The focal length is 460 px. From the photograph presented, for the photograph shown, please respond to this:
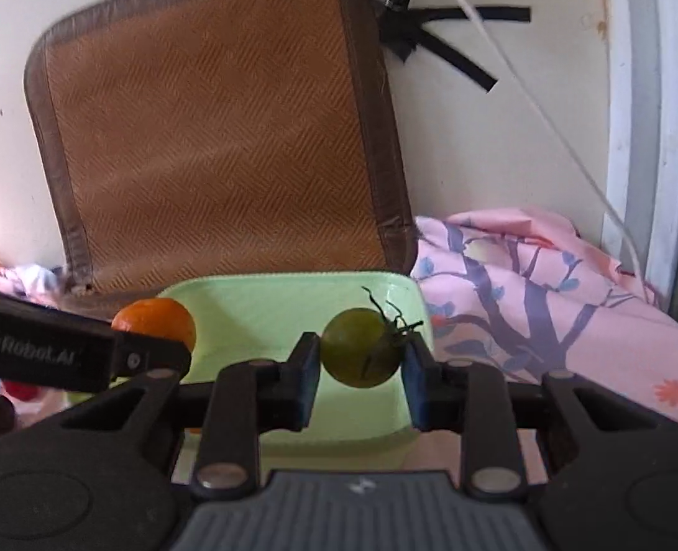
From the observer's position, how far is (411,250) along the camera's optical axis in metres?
0.441

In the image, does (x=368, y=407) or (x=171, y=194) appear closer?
(x=368, y=407)

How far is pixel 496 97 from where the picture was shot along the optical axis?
0.436m

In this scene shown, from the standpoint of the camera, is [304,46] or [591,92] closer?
[304,46]

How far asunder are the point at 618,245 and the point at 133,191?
53.4cm

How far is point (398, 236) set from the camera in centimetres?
45.3

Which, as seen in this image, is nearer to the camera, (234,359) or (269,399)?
(269,399)

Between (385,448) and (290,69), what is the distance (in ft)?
1.171

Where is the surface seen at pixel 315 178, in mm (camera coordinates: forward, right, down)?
(436, -23, -92)

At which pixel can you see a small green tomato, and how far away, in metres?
[359,346], 0.134 metres

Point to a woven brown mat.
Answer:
(219, 134)

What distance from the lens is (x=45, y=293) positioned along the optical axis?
0.443 metres

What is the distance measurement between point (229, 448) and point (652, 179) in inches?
20.30

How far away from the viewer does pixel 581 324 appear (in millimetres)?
301

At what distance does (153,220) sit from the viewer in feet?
1.486

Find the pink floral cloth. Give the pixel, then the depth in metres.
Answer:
[618,332], 0.286 metres

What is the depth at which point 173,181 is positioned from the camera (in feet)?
1.431

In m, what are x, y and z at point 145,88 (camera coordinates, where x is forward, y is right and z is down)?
(0.407, -0.195, -0.182)

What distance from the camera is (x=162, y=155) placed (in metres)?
0.430

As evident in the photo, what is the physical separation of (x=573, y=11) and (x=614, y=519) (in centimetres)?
52.3
